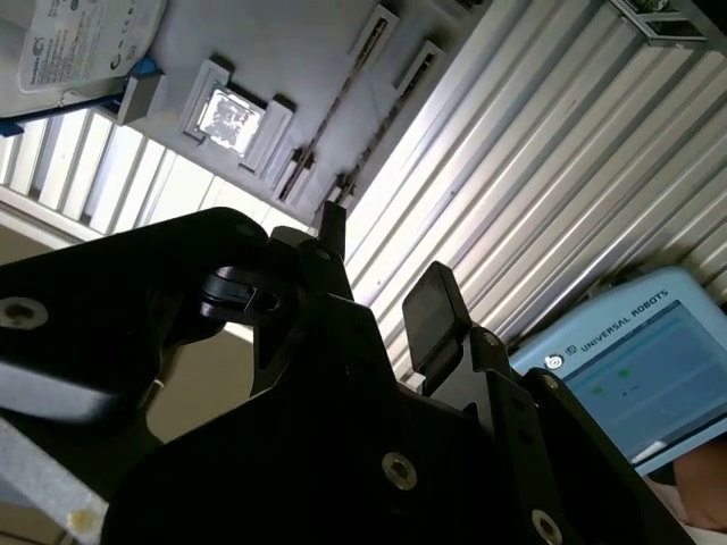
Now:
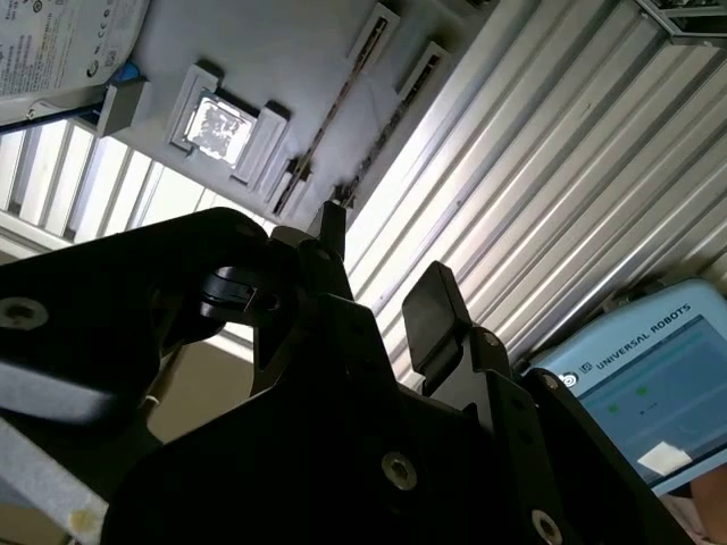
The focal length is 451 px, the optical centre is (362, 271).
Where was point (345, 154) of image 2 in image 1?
[346, 145]
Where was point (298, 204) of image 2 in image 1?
[302, 192]
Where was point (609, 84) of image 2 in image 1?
[592, 82]
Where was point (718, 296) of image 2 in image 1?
[694, 283]
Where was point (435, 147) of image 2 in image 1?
[430, 140]
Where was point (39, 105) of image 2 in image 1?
[69, 93]
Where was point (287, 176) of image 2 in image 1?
[292, 165]
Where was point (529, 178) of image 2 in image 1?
[518, 170]
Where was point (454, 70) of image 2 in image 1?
[449, 68]
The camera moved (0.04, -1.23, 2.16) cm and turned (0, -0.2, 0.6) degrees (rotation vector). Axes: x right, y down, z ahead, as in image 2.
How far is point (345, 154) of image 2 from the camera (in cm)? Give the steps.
Match in image 1: (346, 145)
Lens distortion: small
Without the rotation = (346, 145) rotated by (0, 0.2, -0.6) degrees = (346, 145)
Parallax in y = 145 - 154 = -9 px, too small to triangulate
Depth by eye: about 30.4 cm
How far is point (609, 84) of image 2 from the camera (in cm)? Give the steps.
Match in image 1: (592, 82)
Lens distortion: small
Without the rotation = (592, 82) rotated by (0, 0.2, -0.6) degrees = (592, 79)
Parallax in x = 592 - 609 = -17 px
Pixels from centre = 592 - 362 = 230 px
Depth = (focal length * move right - pixels from centre * move ahead) / parallax = (451 * 0.04 - 230 * 2.16) / (-17) = (18.04 - 496.8) / (-17) = -478.76 / (-17) = 28.2 cm
